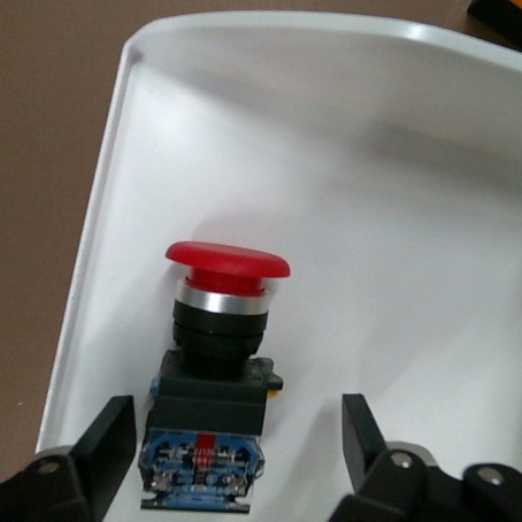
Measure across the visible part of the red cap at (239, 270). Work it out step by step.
True span ≈ 3.0 cm
Endpoints: (178, 262), (280, 277)
Span in the image = √((280 - 178)² + (277 - 262)²) = 103 px
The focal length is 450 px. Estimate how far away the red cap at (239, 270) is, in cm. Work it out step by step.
Depth = focal length × true span / span in the image = 450 × 3.0 / 103 = 13.1 cm
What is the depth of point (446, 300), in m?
0.173
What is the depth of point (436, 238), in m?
0.171
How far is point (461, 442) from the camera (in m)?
0.177
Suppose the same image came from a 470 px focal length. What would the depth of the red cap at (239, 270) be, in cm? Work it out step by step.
Depth = focal length × true span / span in the image = 470 × 3.0 / 103 = 13.7 cm
